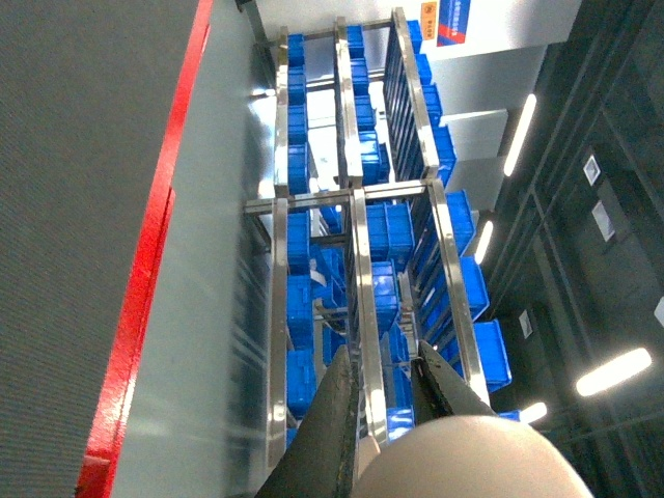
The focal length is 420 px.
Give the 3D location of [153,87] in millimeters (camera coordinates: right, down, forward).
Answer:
(-156, -139, 336)

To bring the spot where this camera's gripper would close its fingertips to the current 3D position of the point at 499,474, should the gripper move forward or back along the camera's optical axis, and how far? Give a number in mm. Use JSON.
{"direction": "back", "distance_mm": 40}

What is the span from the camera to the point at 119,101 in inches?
11.46

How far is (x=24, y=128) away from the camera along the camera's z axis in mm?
220

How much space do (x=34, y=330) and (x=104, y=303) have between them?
0.04 m

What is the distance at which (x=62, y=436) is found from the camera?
197 millimetres

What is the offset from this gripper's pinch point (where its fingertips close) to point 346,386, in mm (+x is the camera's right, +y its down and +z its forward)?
(-8, 2, -21)

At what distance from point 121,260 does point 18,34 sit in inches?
5.04

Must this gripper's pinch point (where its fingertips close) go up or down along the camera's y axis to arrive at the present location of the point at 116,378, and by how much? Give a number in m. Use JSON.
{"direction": "down", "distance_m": 0.055}

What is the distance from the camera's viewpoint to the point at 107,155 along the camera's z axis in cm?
26.4

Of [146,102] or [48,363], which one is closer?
[48,363]

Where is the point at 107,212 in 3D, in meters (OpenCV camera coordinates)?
(-0.143, -0.027, 0.249)

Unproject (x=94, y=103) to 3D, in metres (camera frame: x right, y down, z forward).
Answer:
(-0.163, -0.101, 0.269)

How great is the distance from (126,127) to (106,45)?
0.191 feet

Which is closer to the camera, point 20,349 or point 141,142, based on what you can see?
point 20,349

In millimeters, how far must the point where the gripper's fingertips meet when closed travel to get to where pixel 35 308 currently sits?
212

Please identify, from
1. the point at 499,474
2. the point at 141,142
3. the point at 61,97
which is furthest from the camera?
the point at 141,142

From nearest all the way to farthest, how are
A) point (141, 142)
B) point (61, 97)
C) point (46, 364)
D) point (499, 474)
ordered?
1. point (499, 474)
2. point (46, 364)
3. point (61, 97)
4. point (141, 142)

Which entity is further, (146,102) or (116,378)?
(146,102)

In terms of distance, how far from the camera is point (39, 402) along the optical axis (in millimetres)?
204

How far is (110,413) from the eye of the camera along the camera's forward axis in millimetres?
253

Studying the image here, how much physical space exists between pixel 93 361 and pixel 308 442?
0.20 m

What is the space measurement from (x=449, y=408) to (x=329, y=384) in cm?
2.3

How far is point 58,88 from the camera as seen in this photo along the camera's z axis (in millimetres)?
242

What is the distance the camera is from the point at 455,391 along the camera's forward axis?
7.7cm

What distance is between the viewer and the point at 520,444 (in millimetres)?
65

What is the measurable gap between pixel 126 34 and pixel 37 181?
0.16m
